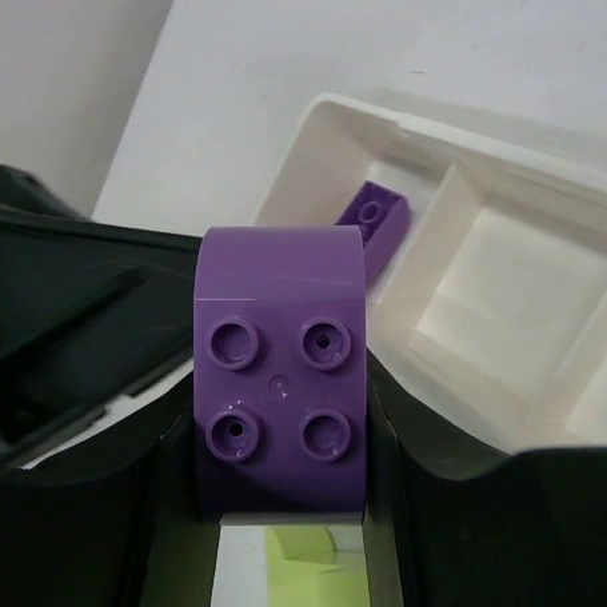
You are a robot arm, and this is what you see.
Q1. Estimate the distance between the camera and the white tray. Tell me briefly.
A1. Close to 23.1 centimetres.

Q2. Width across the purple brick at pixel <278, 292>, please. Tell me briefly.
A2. It measures about 3.1 centimetres.

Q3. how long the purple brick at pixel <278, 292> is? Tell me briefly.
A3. Looks like 5.5 centimetres.

